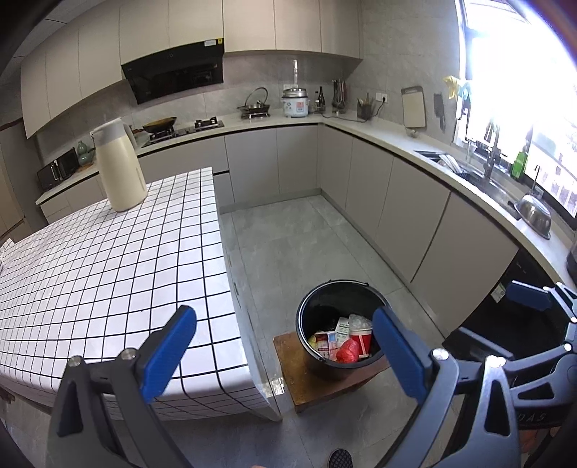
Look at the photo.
### Compute the norm of the vector from the black bucket located at [335, 299] to the cream thermos jug located at [119, 169]. I need it in cm. Leave out the unit.
68.4

### What is the distance between the low wooden stool located at [289, 356] and the white tiled table located at [108, 270], measured point to point (cm)? Leave out the unit.
54.8

### Quick one: depth of the white tiled table located at [108, 270] (cm)? Leave out the unit.
33.5

### What is the distance between the spot at [403, 237] and the spot at [356, 371], measured point to point (cm)? Leave out the unit.
91.8

### Give the depth of the cream thermos jug located at [119, 169] relative to the camera. I need it in cm. Leave out the unit.
43.9

